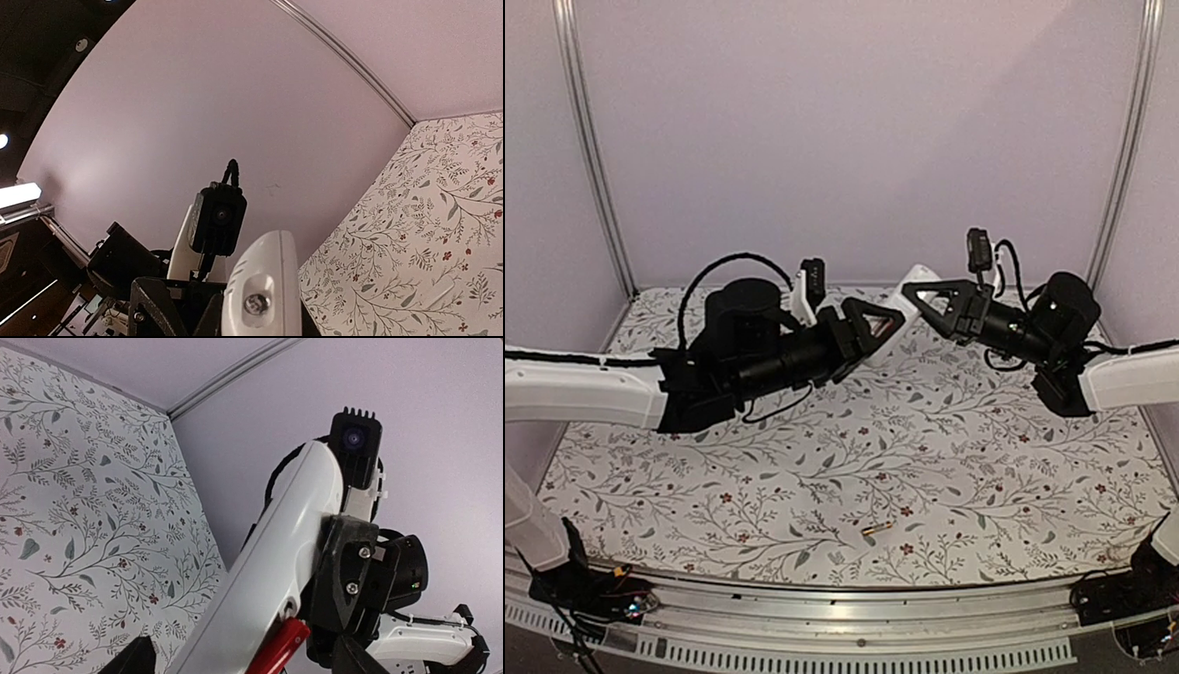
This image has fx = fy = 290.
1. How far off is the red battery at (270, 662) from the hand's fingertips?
12 millimeters.
